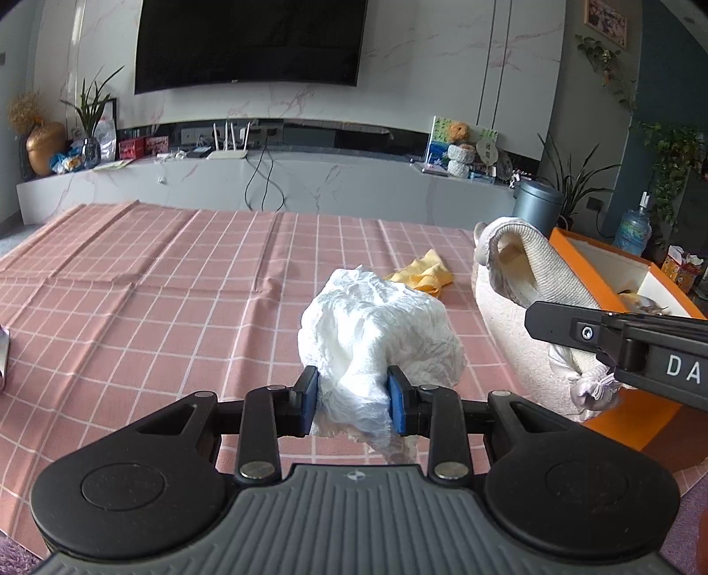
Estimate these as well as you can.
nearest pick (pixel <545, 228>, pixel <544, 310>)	pixel <544, 310>
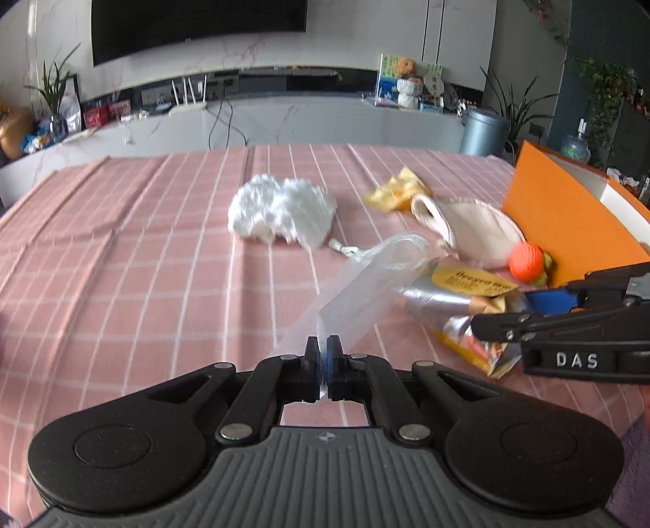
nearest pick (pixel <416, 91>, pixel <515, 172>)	pixel <515, 172>
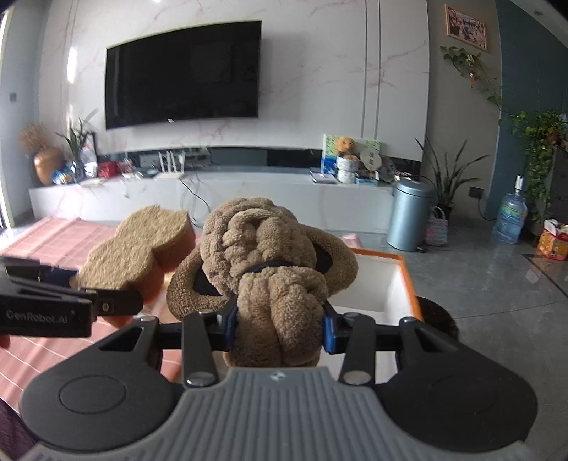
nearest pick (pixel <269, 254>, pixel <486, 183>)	pixel <269, 254>
